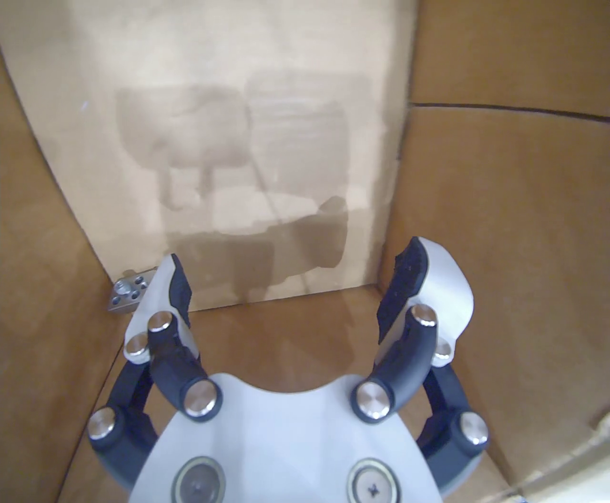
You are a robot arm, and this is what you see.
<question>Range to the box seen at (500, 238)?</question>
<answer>9.1cm</answer>
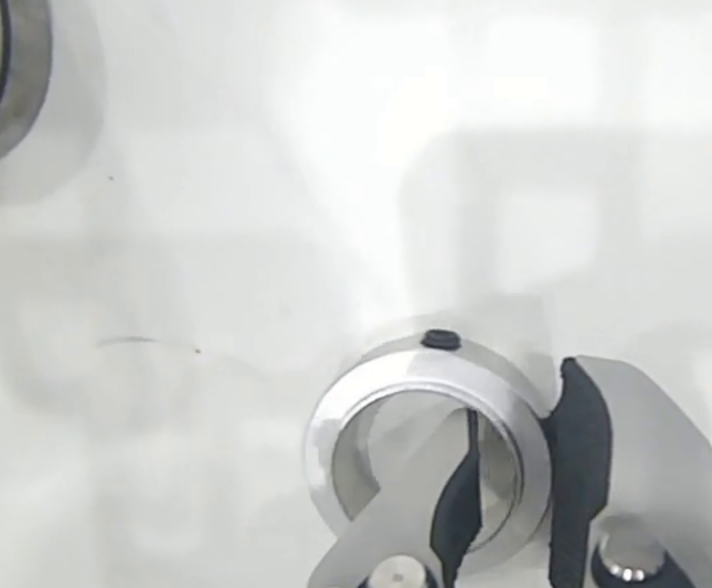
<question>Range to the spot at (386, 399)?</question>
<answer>12.9cm</answer>
